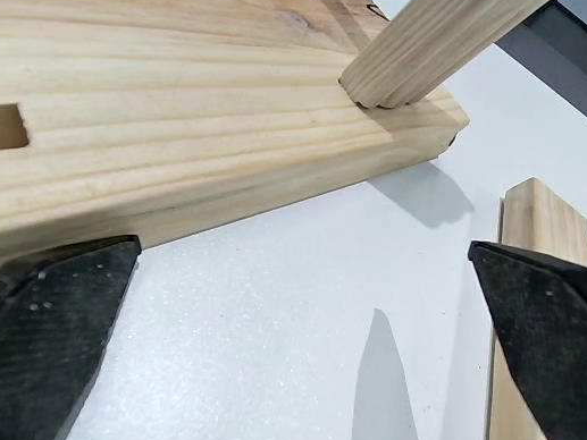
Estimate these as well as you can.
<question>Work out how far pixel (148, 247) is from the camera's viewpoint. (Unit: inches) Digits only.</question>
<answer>4.1</answer>
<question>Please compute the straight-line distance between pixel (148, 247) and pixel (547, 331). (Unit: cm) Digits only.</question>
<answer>10.1</answer>
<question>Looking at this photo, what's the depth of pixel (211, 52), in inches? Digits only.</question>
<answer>4.7</answer>
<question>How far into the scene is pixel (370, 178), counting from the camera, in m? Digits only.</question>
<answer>0.161</answer>
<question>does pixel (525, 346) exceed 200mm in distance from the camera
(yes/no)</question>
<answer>No</answer>
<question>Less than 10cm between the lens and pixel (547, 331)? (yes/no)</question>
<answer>Yes</answer>
